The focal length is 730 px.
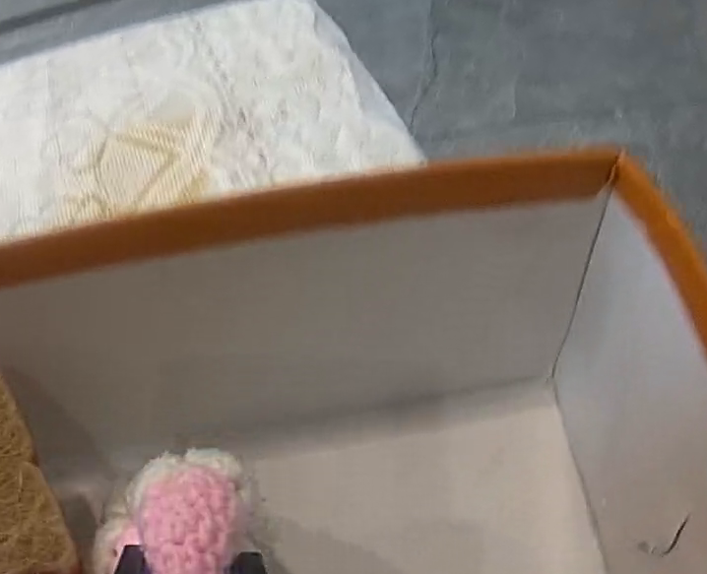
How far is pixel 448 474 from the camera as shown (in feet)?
0.812

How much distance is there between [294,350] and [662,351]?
108mm

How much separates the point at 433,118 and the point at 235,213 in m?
0.902

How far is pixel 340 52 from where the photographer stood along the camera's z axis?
16.06 inches

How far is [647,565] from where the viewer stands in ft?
0.637

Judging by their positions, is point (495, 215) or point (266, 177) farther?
point (266, 177)

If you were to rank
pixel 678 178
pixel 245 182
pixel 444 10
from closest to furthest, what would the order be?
1. pixel 245 182
2. pixel 678 178
3. pixel 444 10

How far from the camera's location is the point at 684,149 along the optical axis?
101.2 centimetres

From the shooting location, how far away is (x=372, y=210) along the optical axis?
0.187 metres

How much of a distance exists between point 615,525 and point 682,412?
5.8cm

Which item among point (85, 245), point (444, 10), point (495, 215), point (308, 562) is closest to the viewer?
point (85, 245)

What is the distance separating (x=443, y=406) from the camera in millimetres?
259

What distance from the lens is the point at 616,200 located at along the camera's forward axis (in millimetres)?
194

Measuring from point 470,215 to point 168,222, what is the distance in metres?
0.078

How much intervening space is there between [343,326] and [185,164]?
0.168 metres

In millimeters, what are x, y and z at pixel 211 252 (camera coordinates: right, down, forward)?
(-36, -9, 185)

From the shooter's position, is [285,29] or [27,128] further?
[285,29]

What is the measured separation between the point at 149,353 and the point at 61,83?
0.267 meters

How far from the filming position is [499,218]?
7.75 inches

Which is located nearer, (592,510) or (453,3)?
(592,510)

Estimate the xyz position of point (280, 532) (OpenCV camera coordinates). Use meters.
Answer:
(-0.023, 0.081, 0.235)

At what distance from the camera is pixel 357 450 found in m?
0.253

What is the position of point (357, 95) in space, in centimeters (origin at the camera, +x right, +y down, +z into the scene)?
(0.5, -10.0, 38.2)
